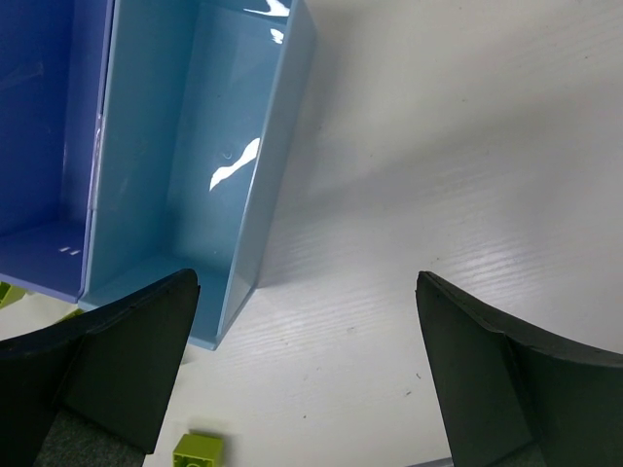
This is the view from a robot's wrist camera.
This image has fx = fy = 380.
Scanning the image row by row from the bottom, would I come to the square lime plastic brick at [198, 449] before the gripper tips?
Yes.
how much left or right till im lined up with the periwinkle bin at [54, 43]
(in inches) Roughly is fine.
Left 6 in.
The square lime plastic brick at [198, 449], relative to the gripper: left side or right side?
Left.
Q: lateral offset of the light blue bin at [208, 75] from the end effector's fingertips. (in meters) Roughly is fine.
Left 0.06 m.
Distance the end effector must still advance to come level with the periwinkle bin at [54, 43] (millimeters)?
139 mm.
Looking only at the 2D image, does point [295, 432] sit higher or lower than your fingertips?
Lower.
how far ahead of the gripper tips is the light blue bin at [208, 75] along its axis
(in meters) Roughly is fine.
0.13 m.
